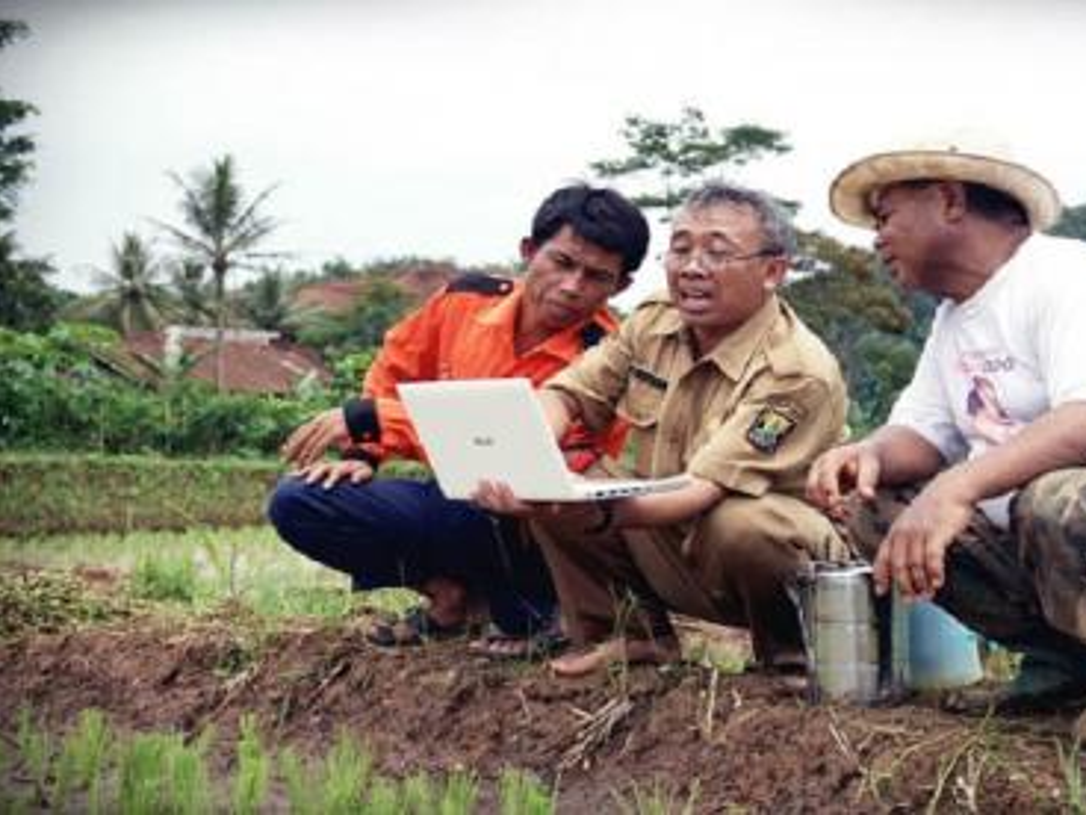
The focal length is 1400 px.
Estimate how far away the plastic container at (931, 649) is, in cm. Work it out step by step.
Edges: (924, 599), (924, 691)
Actual span ≈ 22.3 cm
Span in pixels = 691 - 599 = 92 px
Distance from the camera = focal length · actual span / span in pixels = 1400 · 22.3 / 92 = 339.3 cm
